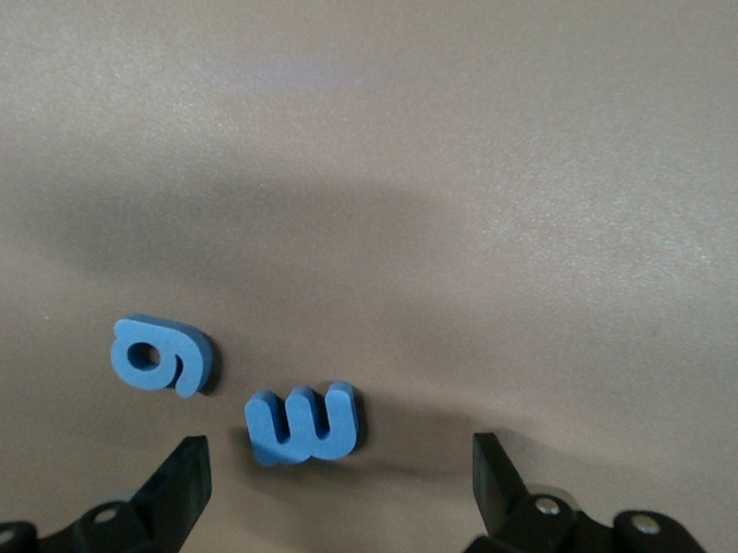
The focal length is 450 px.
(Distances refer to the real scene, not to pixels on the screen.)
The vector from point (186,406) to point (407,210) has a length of 4.1 inches.
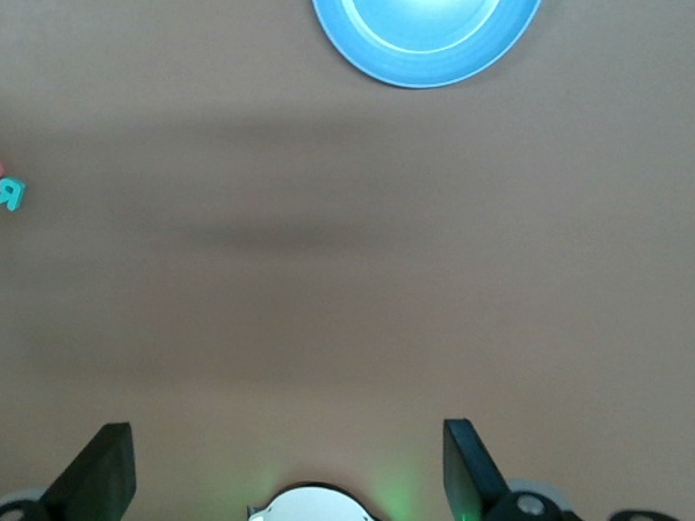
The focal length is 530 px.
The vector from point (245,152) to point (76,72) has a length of 7.4 inches.
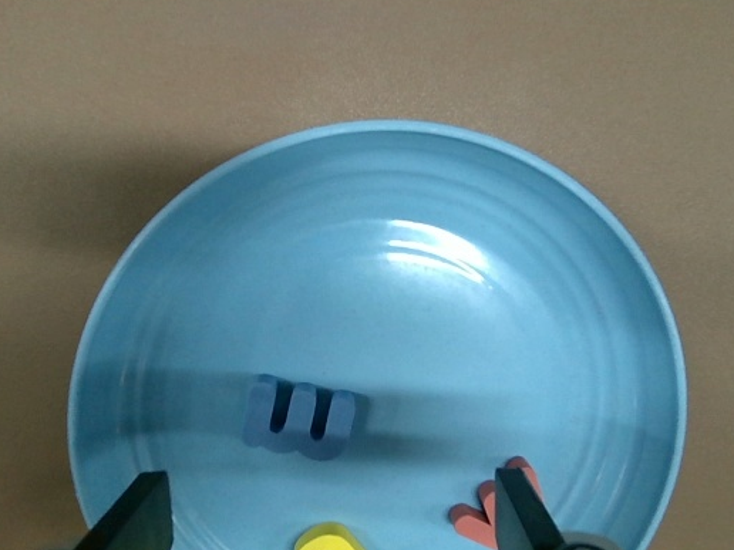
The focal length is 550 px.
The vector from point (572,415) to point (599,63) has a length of 4.9 inches.
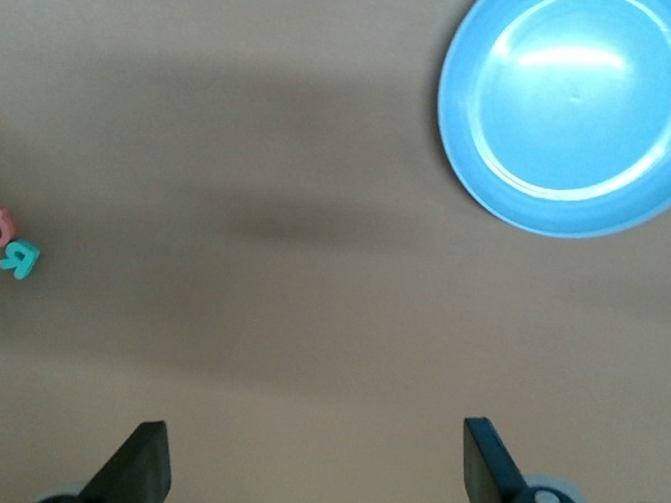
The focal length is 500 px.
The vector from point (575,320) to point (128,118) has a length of 16.0 inches.
